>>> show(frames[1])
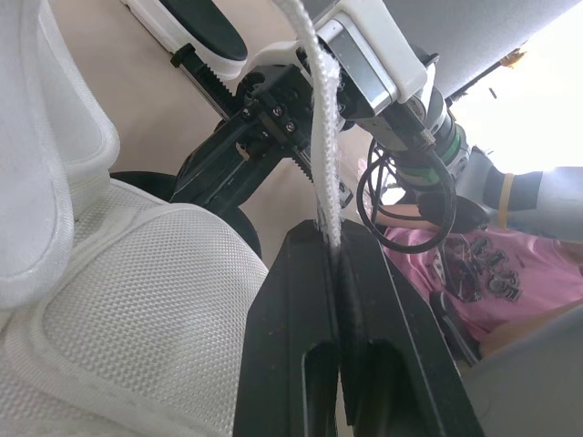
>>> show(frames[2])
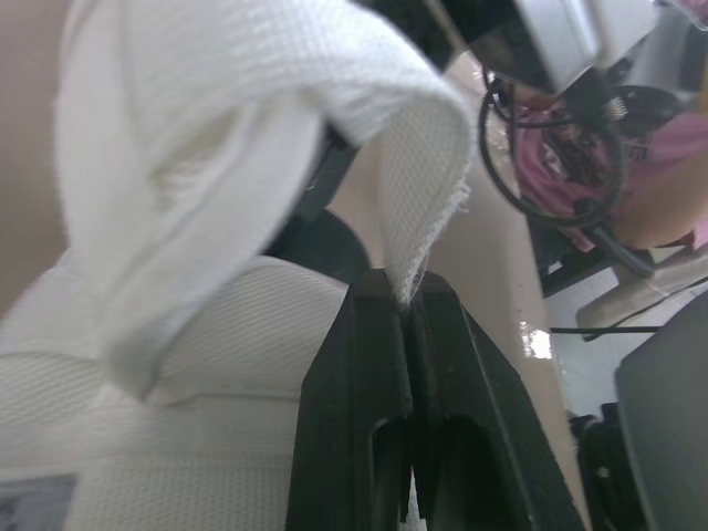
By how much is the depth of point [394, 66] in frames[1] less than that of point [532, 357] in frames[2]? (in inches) 4.8
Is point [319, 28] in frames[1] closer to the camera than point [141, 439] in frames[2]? Nope
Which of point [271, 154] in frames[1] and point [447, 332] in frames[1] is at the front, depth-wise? point [271, 154] in frames[1]
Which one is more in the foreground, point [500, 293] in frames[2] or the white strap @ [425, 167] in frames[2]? white strap @ [425, 167] in frames[2]
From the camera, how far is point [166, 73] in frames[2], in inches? 2.5
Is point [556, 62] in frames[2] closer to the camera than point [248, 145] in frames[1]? Yep
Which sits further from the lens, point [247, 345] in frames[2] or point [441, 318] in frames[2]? point [247, 345] in frames[2]
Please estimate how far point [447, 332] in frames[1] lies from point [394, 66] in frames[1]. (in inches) 32.4
